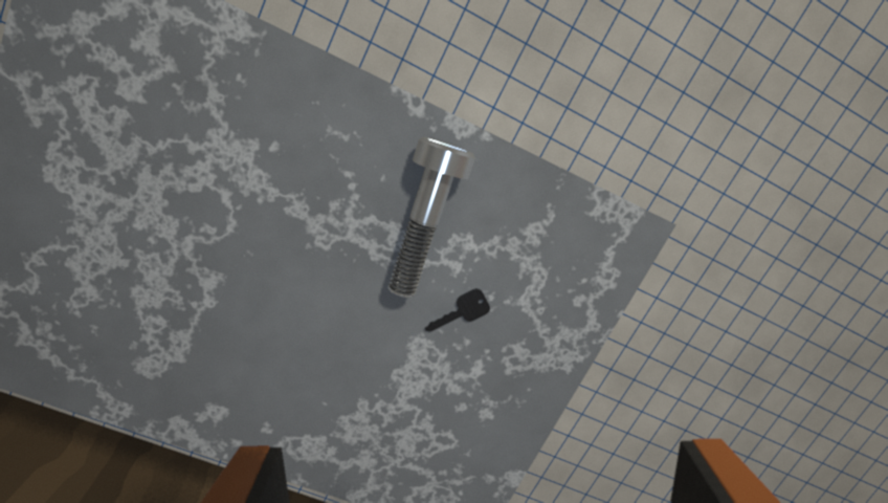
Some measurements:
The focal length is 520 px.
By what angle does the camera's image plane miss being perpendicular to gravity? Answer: 17 degrees
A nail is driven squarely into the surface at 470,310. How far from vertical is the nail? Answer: 0 degrees
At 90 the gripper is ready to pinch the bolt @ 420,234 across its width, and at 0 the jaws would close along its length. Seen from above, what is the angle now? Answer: 71 degrees
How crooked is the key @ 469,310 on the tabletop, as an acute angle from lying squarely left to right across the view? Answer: 27 degrees
